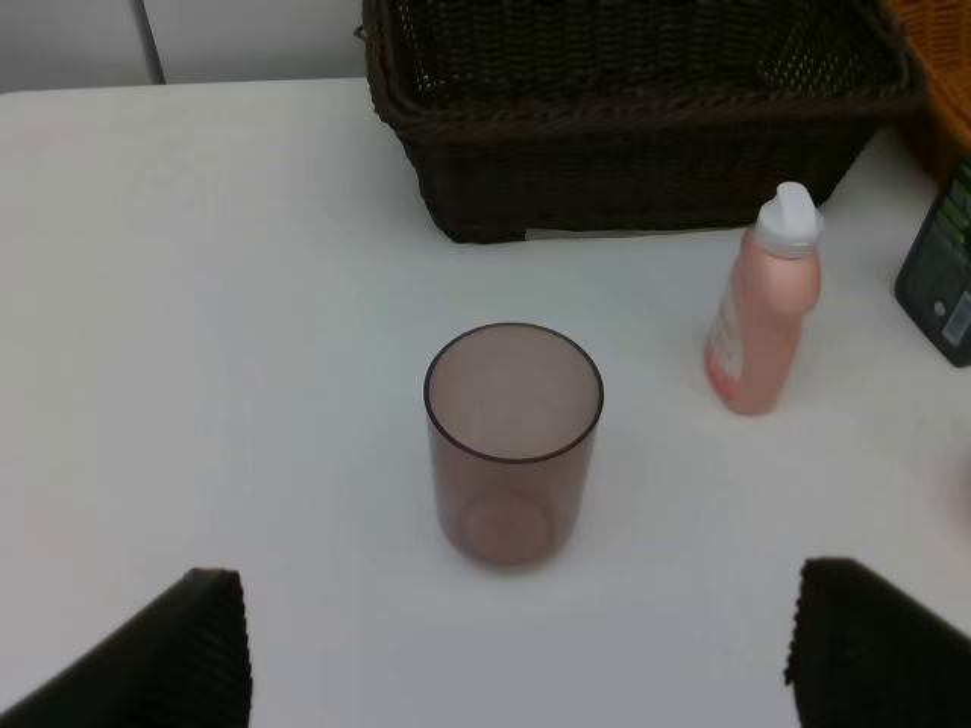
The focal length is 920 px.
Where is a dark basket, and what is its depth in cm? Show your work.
Position in the image: (554, 114)
Opposite edges: (386, 121), (882, 121)
Size in pixels = 882 - 386 = 496 px
Actual size ≈ 26.1 cm
Distance = focal length × actual size / size in pixels = 920 × 26.1 / 496 = 48.4 cm
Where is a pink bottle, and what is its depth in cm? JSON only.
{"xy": [774, 284], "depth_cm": 41.3}
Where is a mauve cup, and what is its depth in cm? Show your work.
Position in the image: (513, 393)
Opposite edges: (475, 558), (529, 325)
Size in pixels = √((529 - 475)² + (558 - 325)²) = 239 px
Actual size ≈ 10.5 cm
Distance = focal length × actual size / size in pixels = 920 × 10.5 / 239 = 40.4 cm
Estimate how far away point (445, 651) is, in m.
0.39
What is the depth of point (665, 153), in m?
0.50
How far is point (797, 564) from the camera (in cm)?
41.7
